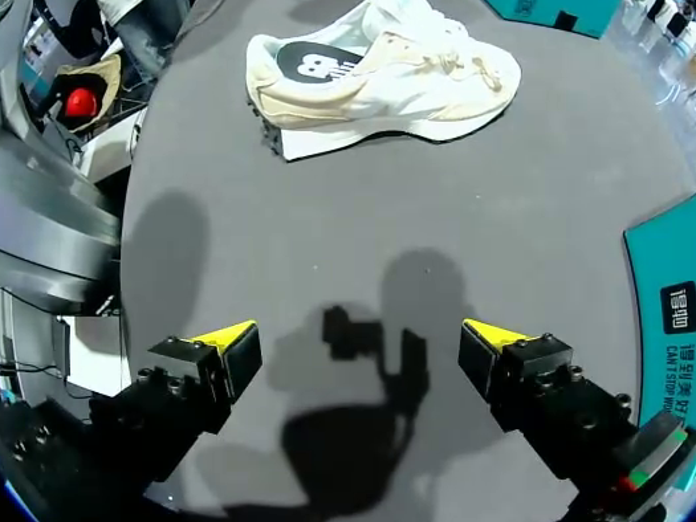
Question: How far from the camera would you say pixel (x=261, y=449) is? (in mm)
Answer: ~219 mm

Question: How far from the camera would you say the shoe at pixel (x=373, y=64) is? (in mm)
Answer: ~173 mm

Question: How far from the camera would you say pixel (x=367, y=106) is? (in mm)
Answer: ~209 mm

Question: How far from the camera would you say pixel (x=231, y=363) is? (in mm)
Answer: ~85 mm

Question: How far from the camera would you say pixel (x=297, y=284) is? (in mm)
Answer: ~246 mm

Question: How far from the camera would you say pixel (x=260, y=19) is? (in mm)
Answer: ~331 mm

